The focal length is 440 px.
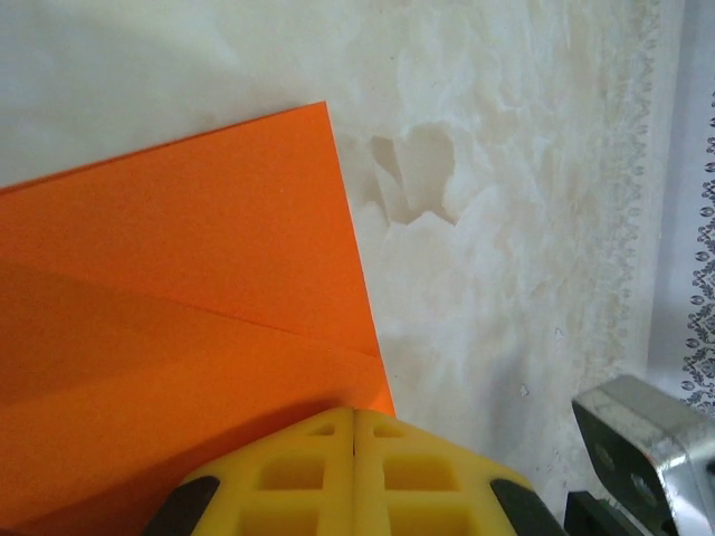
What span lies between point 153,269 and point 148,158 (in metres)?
0.015

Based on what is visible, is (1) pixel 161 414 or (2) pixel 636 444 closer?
(1) pixel 161 414

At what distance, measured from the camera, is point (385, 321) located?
111 mm

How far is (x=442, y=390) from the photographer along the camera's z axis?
13.8cm

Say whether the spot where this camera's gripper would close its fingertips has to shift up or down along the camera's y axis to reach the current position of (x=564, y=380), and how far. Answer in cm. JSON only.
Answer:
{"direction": "down", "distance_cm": 2.9}

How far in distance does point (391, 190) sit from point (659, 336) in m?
0.668

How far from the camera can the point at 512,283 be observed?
17.5cm

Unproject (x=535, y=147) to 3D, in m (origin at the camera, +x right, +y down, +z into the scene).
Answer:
(0.077, -0.051, 0.182)

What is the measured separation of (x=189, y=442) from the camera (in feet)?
0.221

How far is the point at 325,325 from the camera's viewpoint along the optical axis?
0.084 metres

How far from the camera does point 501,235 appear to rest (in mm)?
162

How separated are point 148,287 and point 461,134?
105mm

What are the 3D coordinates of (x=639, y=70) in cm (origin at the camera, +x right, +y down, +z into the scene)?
(23.3, -16.2, 35.0)

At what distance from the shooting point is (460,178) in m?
0.134

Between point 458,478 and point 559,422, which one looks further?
point 559,422

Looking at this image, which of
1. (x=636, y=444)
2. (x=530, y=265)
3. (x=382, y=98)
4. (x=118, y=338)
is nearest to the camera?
(x=118, y=338)

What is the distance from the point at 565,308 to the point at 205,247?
224 millimetres

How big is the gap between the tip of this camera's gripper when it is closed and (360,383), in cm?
1.0

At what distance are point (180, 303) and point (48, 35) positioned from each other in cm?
3.7

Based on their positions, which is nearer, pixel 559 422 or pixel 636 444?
pixel 636 444

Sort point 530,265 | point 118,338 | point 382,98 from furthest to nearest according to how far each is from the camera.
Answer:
1. point 530,265
2. point 382,98
3. point 118,338

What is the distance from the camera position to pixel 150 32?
61 mm

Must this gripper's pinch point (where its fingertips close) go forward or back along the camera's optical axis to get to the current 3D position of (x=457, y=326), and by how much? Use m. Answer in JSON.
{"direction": "forward", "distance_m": 0.048}

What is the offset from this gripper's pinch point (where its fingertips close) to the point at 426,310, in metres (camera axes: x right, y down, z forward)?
(0.021, -0.023, 0.032)

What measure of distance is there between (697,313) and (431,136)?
0.652 m

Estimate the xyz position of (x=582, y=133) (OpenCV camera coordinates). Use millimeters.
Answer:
(126, -75, 236)

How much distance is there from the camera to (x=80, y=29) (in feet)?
0.180
